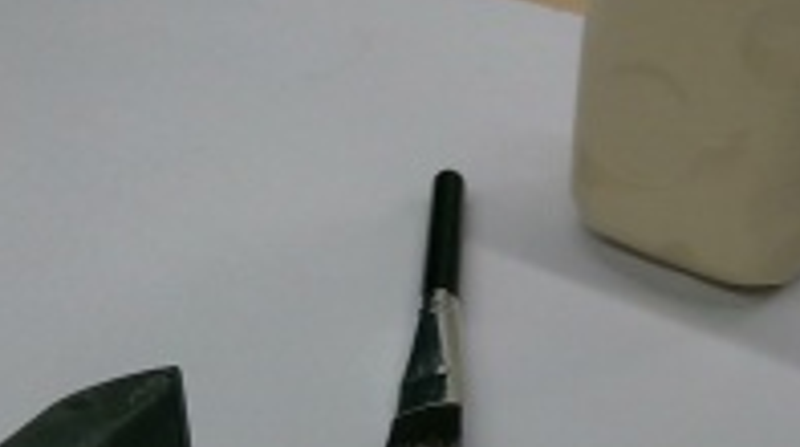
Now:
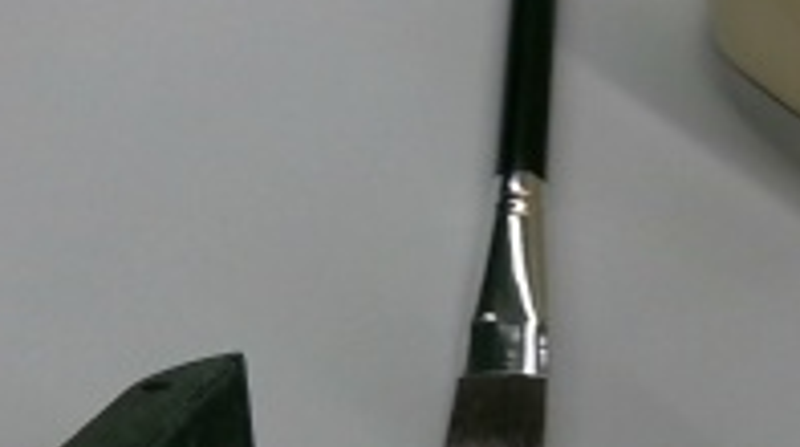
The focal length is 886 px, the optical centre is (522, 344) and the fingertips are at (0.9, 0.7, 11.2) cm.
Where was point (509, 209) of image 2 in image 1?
[434, 308]
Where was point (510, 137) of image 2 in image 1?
[432, 276]
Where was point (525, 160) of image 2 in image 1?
[445, 283]
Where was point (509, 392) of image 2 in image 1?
[432, 415]
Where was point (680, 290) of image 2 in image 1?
[576, 366]
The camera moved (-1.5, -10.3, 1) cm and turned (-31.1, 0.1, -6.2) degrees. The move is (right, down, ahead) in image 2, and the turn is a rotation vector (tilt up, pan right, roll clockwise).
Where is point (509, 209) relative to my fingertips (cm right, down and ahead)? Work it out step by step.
Match in image 1: (434, 308)
Lens distortion: small
Corrected for the turn = (434, 308) rotated by (31.1, -0.1, 6.2) degrees = (450, -252)
Disparity in y = -252 - 209 = -461 px
Pixels from centre = -252 - 344 = -596 px
Depth = (focal length * move down - pixels from centre * move ahead) / disparity = (886 * (-10.3) - (-596) * 1) / (-461) = (-9125.8 - (-596)) / (-461) = -8529.8 / (-461) = 18.5 cm
Right of the camera = (x - centre x) * depth / focal length = (509 - 522) * 18.5 / 886 = -0.3 cm
Down from the camera = (y - centre y) * depth / focal length = (209 - 344) * 18.5 / 886 = -2.8 cm
Offset = (right, down, depth) - fingertips = (-0.3, -2.8, 18.5) - (0.9, 0.7, 11.2) = (-1.2, -3.5, 7.3) cm
Between the fingers? no
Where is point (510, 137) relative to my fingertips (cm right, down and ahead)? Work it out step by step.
Match in image 1: (432, 276)
Lens distortion: small
Corrected for the turn = (432, 276) rotated by (31.1, -0.1, 6.2) degrees = (450, -300)
Disparity in y = -300 - 137 = -437 px
Pixels from centre = -300 - 344 = -644 px
Depth = (focal length * move down - pixels from centre * move ahead) / disparity = (886 * (-10.3) - (-644) * 1) / (-437) = (-9125.8 - (-644)) / (-437) = -8481.8 / (-437) = 19.4 cm
Right of the camera = (x - centre x) * depth / focal length = (510 - 522) * 19.4 / 886 = -0.3 cm
Down from the camera = (y - centre y) * depth / focal length = (137 - 344) * 19.4 / 886 = -4.5 cm
Offset = (right, down, depth) - fingertips = (-0.3, -4.5, 19.4) - (0.9, 0.7, 11.2) = (-1.2, -5.2, 8.2) cm
Between the fingers? no
